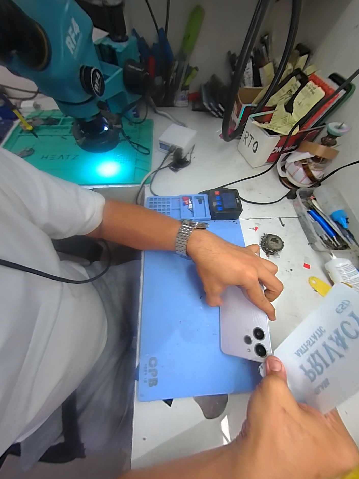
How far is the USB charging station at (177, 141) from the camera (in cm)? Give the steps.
Edge pixels: (160, 136), (194, 145)
Actual size: about 10.9 cm
Apparent size = sqrt((194 - 160)^2 + (145 - 136)^2) = 35 px
Focal length: about 160 px
Distance from the camera = focal length * actual size / apparent size = 160 * 10.9 / 35 = 49.8 cm
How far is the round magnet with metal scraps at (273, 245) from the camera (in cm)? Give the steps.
Edge pixels: (260, 245), (284, 245)
Actual size: about 5.3 cm
Apparent size = 284 - 260 = 24 px
Distance from the camera = focal length * actual size / apparent size = 160 * 5.3 / 24 = 35.3 cm
